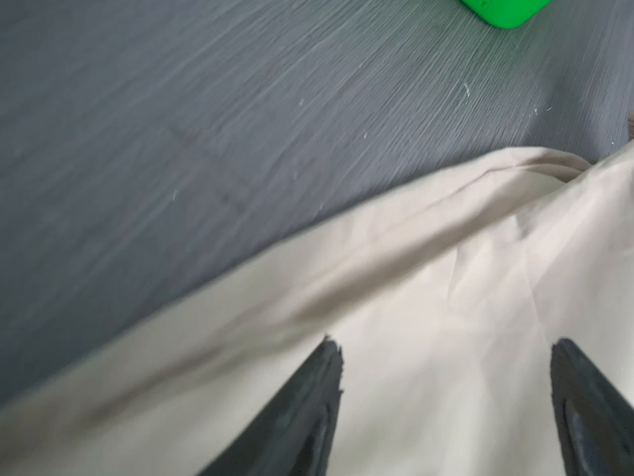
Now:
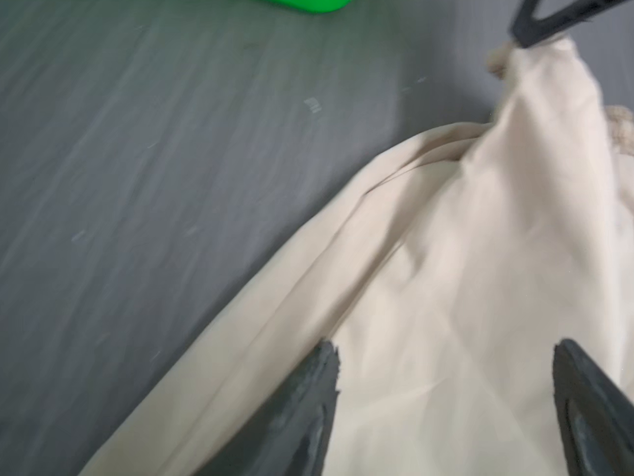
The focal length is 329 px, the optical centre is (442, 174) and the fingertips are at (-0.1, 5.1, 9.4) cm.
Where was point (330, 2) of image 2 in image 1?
[506, 21]
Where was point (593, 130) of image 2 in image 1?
out of view
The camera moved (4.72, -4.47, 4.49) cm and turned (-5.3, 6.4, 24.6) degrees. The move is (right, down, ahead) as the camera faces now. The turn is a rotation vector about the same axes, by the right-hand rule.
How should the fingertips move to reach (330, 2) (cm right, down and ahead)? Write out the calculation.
In image 1: (506, 21)
Lens distortion: small, but non-square pixels can throw off triangulation
Depth by eye ≈ 25.7 cm
Right of the camera ≈ -8.7 cm
Down from the camera ≈ -12.6 cm
Offset = (right, down, depth) - fingertips = (-8.7, -12.6, 25.7) - (-0.1, 5.1, 9.4) = (-8.6, -17.7, 16.3) cm
Between the fingers? no
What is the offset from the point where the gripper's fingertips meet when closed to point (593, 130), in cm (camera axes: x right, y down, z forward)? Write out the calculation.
In image 1: out of view, so can't triangulate
Depth by eye ≈ 19.5 cm
Right of the camera ≈ 8.9 cm
Down from the camera ≈ -2.4 cm
Offset = (right, down, depth) - fingertips = (8.9, -2.4, 19.5) - (-0.1, 5.1, 9.4) = (9.0, -7.5, 10.1) cm
Between the fingers? no
